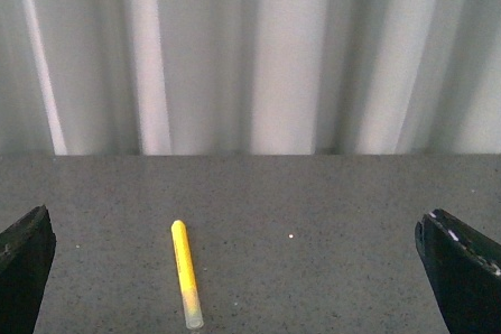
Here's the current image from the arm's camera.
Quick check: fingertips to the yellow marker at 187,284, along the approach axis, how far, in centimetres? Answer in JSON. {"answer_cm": 22.1}
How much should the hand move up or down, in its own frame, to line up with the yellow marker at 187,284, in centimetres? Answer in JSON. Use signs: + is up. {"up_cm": -28.4}
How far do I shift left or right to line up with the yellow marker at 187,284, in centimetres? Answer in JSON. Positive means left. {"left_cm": 1.3}
